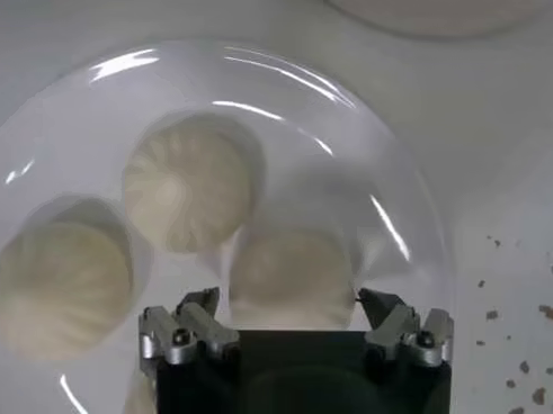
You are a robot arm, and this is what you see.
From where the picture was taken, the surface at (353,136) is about 24.4 centimeters away.
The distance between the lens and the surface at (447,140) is 27.0 centimeters.
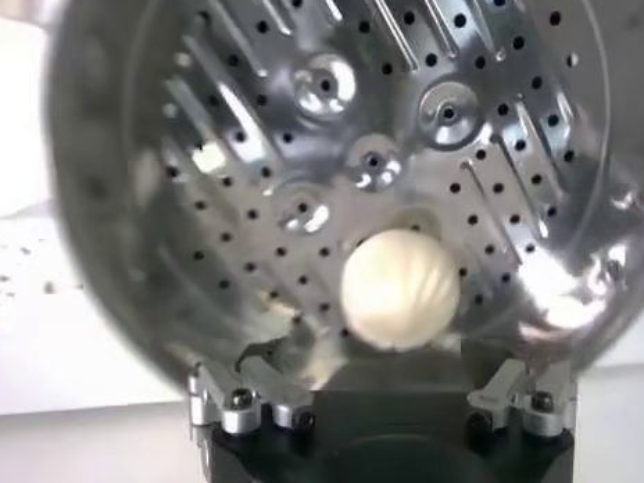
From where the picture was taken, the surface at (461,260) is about 29.1 centimeters away.
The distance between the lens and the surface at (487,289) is 29.6 centimeters.
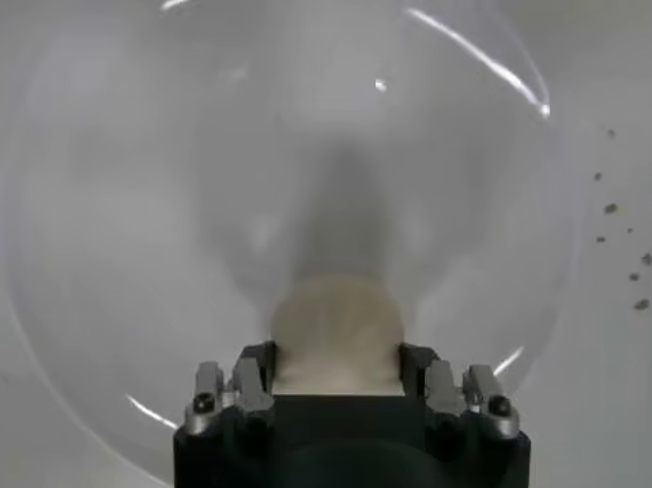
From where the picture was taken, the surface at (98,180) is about 24.6 centimeters away.
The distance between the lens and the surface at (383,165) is 26.9 centimeters.
